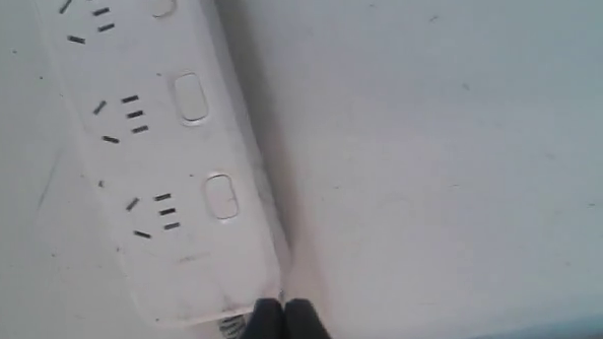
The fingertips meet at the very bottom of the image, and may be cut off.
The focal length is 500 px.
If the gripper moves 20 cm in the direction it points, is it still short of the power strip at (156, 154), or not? nope
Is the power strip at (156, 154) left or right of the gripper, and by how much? 5.2 cm to the left
